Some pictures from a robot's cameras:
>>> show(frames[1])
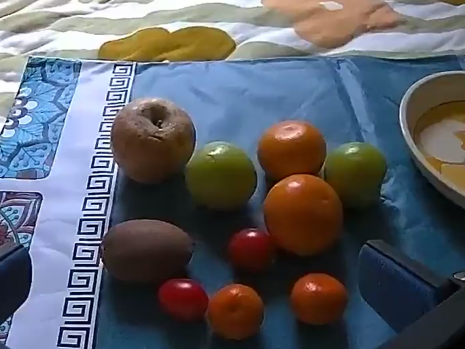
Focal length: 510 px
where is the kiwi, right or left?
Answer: Left
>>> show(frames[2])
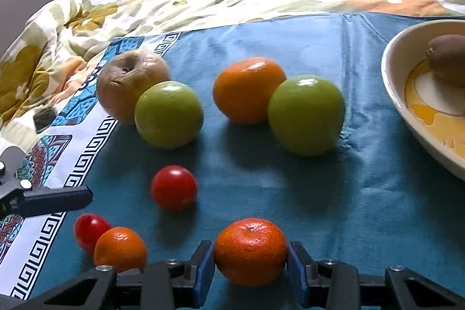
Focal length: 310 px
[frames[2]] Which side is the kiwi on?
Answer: Right
